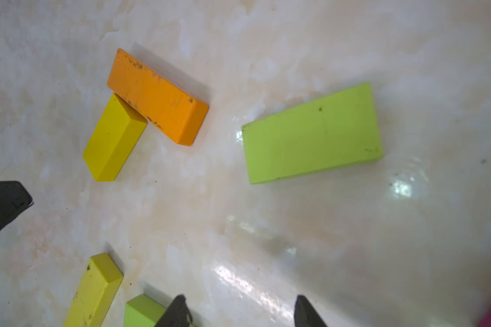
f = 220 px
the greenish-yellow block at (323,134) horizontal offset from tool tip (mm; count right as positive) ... +34
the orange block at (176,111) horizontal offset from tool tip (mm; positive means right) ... -43
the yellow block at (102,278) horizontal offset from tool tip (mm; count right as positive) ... -113
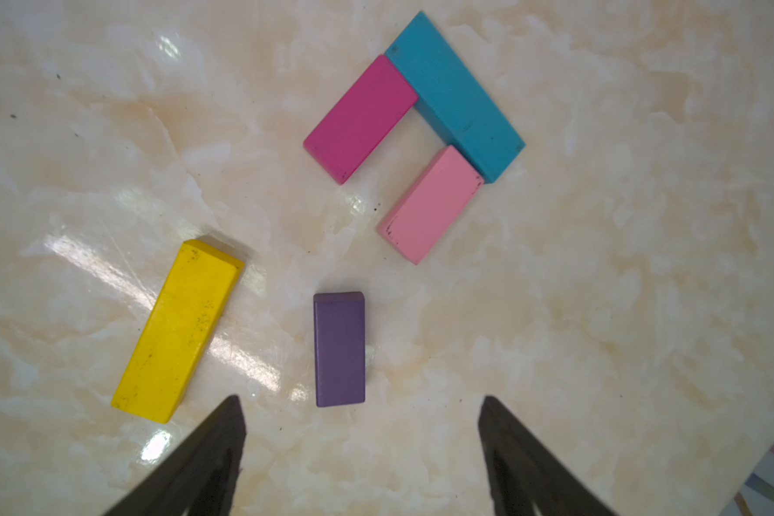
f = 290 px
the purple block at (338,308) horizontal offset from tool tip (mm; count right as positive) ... -17
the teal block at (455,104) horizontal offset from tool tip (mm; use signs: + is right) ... +48
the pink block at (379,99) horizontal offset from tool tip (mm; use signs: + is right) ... +5
